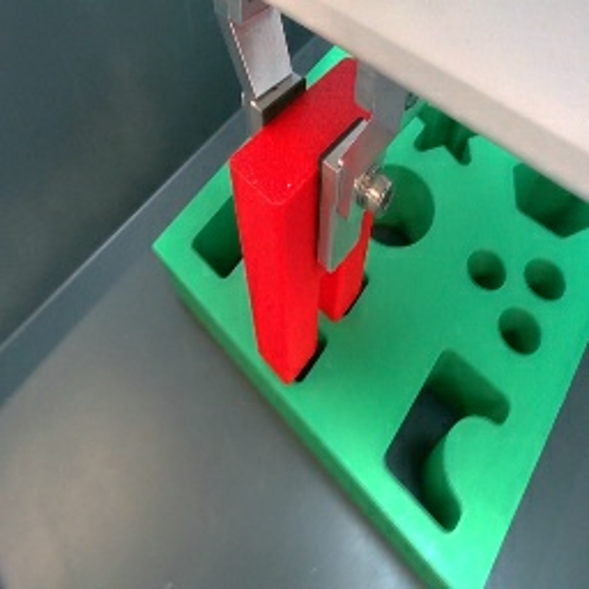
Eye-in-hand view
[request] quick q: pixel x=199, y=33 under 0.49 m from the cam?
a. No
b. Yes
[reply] b
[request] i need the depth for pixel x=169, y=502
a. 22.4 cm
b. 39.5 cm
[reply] a
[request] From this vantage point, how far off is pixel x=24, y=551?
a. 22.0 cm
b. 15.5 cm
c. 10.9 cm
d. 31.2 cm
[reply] a
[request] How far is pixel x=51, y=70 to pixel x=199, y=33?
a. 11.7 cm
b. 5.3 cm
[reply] a
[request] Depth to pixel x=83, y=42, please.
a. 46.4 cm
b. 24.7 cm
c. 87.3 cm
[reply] b
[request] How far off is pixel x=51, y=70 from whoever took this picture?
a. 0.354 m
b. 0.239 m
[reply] b
